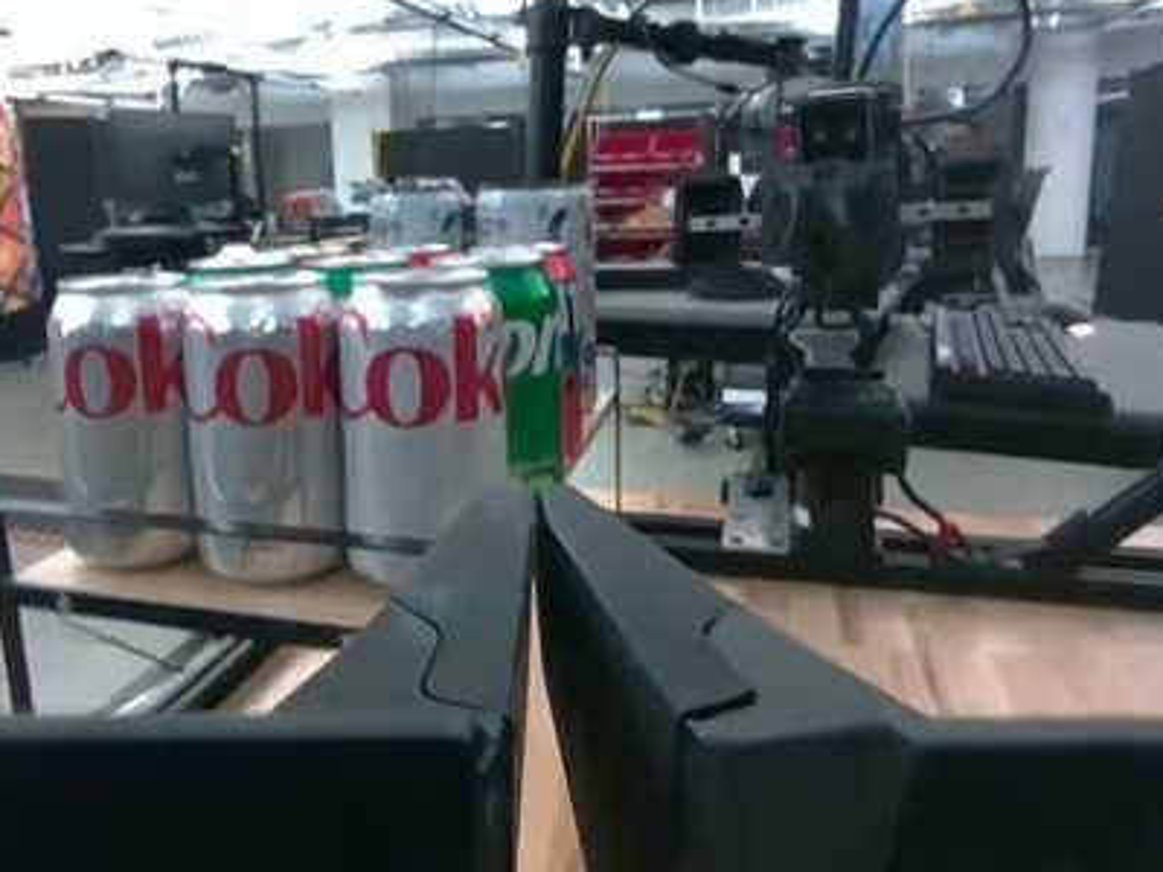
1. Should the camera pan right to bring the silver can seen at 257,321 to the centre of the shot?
no
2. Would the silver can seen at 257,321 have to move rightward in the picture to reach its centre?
yes
